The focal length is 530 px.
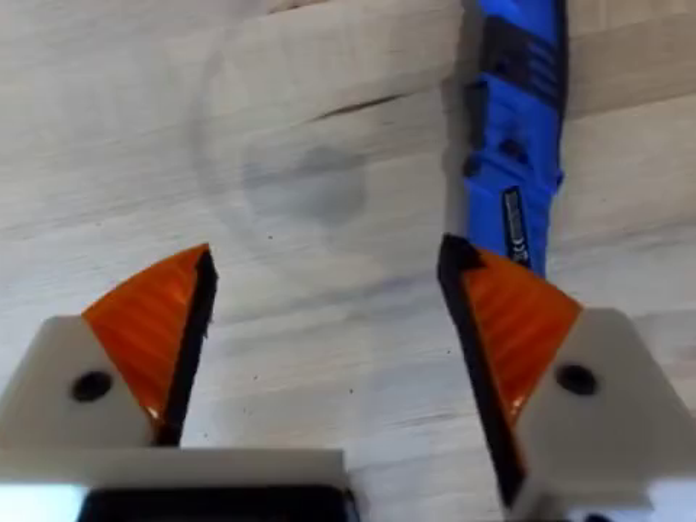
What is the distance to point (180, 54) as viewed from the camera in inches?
11.99

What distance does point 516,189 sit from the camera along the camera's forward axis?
30.3cm

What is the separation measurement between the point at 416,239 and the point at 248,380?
5.96 inches

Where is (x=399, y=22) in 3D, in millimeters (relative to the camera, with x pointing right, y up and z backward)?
(30, 139, -309)

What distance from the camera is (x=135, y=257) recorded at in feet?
1.107

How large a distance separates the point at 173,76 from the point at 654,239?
32.3cm

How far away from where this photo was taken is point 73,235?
1.083 feet

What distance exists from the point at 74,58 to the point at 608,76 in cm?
31.7

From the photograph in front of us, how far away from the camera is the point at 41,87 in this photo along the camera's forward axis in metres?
0.304

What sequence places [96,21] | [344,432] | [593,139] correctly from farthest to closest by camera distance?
[344,432]
[593,139]
[96,21]

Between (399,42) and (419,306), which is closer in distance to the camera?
(399,42)

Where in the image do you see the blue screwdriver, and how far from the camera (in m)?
(516, 131), 0.297 m

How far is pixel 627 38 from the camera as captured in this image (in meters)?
0.321

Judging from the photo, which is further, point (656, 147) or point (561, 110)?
point (656, 147)

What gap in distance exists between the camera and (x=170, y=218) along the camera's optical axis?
1.087ft

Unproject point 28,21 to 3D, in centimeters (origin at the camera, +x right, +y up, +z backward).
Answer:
(-18.3, 13.8, -29.3)

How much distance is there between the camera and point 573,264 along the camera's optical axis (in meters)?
0.361

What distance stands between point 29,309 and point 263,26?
23.7 centimetres
